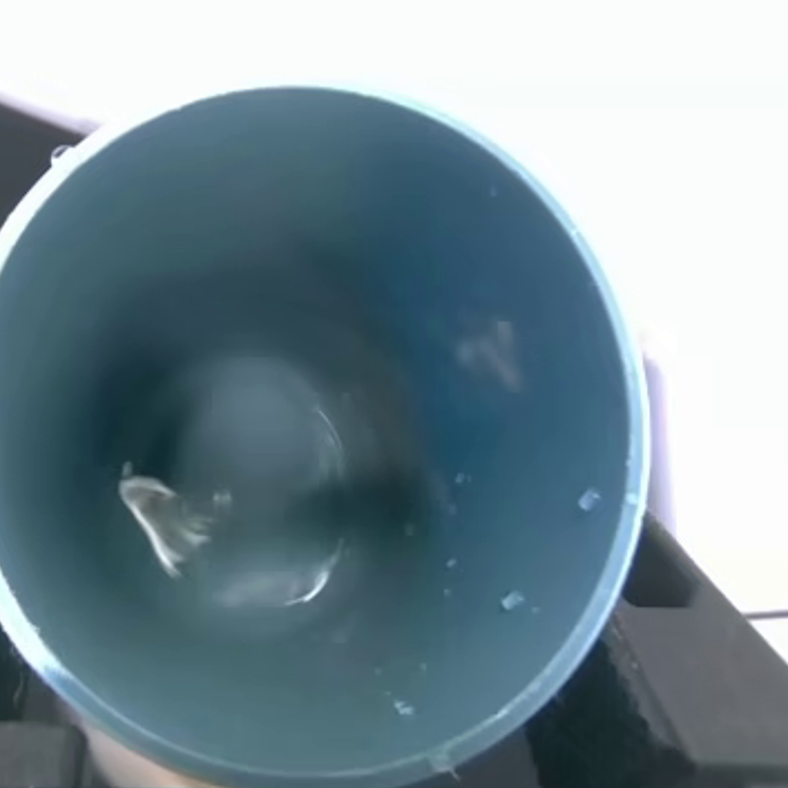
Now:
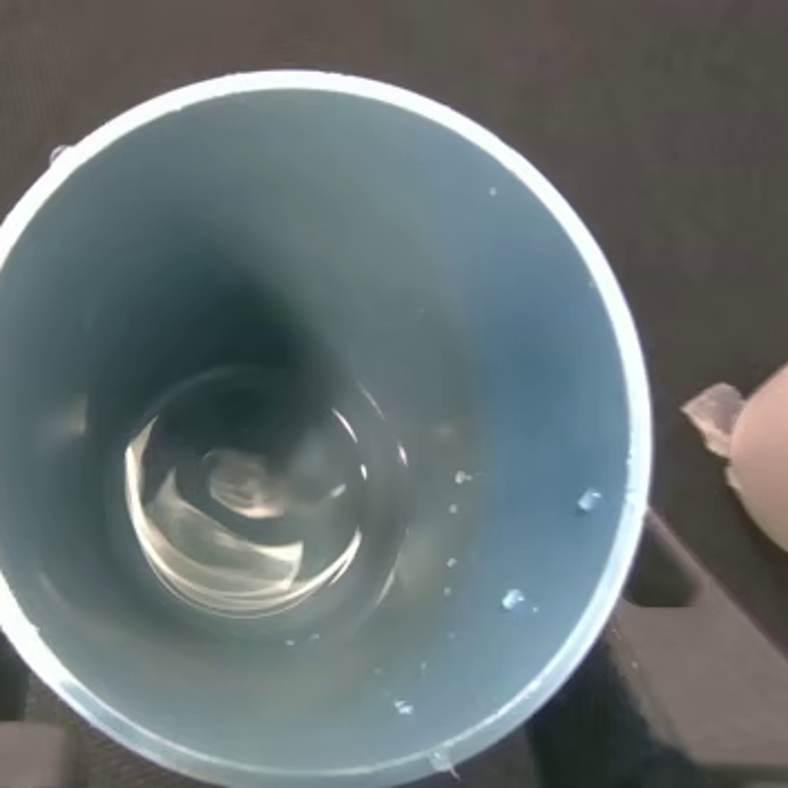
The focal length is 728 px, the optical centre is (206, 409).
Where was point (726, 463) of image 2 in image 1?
hidden
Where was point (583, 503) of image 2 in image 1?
on the gripper
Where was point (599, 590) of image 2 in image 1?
on the gripper
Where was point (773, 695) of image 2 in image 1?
on the gripper
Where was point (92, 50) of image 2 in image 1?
out of view
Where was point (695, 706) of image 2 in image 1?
on the gripper
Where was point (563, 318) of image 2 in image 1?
on the gripper
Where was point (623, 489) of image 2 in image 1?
on the gripper
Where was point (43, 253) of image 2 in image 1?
on the gripper
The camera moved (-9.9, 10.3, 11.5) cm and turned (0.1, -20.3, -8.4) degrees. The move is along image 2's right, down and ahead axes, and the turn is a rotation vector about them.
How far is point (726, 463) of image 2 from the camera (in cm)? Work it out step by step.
Match in image 1: hidden, so can't triangulate
Depth ~ 19.2 cm
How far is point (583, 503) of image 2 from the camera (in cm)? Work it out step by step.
Match in image 1: it moves with the camera, so can't triangulate
Depth ~ 8.2 cm
